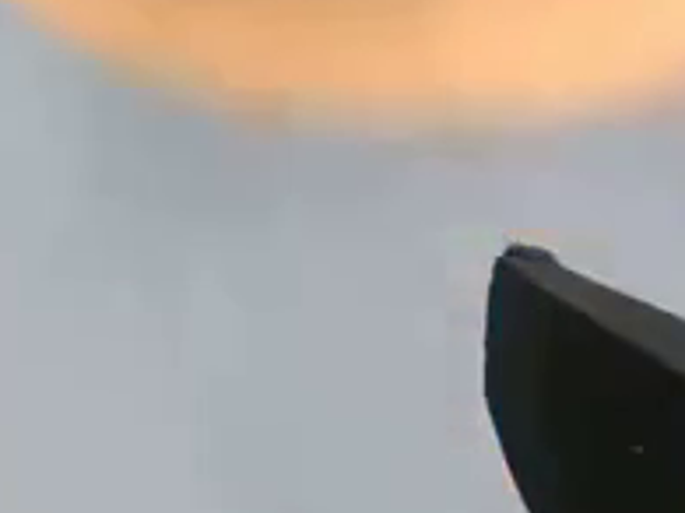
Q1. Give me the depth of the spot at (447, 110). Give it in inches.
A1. It's 12 in away.

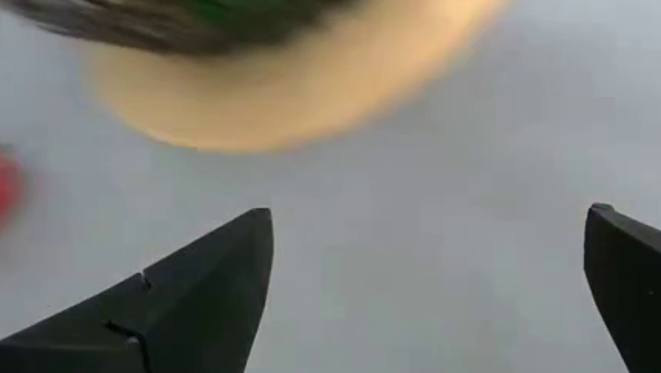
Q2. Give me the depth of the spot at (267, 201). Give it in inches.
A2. It's 13 in away.

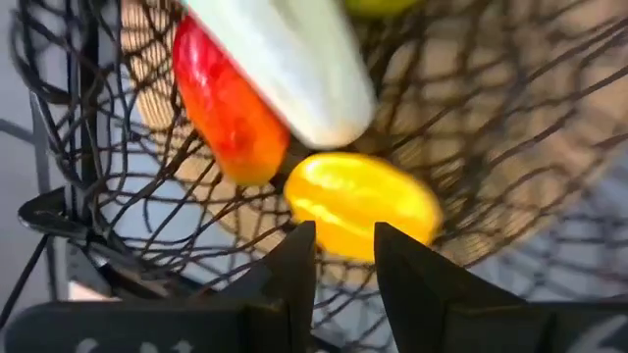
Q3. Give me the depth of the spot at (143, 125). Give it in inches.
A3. It's 10 in away.

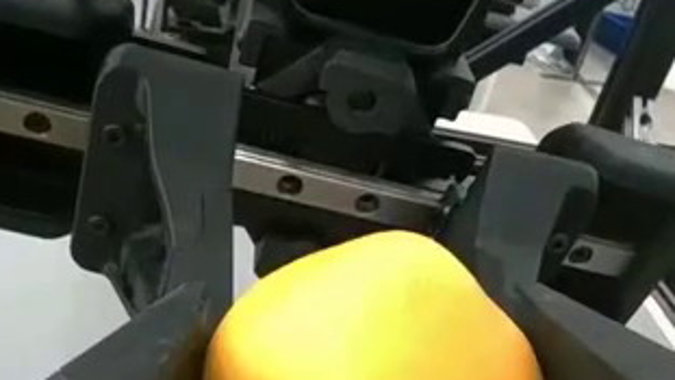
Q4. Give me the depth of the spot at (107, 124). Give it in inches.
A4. It's 6 in away.

